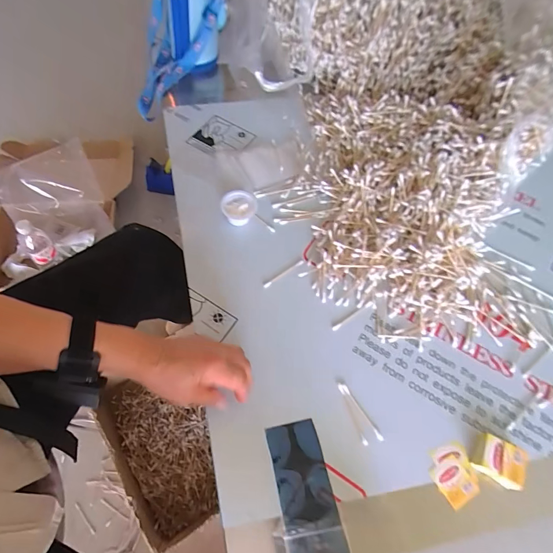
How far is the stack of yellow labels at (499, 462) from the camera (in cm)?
39.8
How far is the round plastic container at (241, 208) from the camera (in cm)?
53.7
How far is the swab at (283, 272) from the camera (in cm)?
51.1
